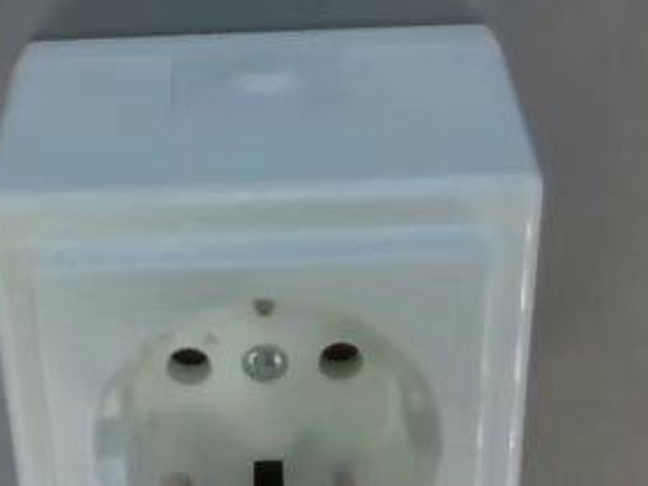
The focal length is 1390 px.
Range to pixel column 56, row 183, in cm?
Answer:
15.0 centimetres
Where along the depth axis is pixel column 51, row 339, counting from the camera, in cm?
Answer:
15.2 centimetres
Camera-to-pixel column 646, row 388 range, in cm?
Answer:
21.9 centimetres
